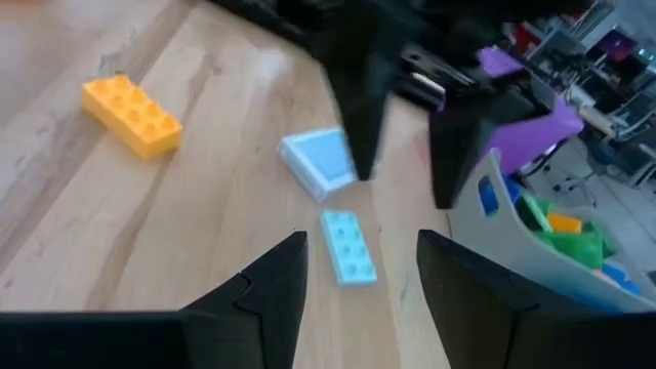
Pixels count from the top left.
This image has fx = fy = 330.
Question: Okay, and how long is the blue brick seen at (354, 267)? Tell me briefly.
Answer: Around 6.5 centimeters long.

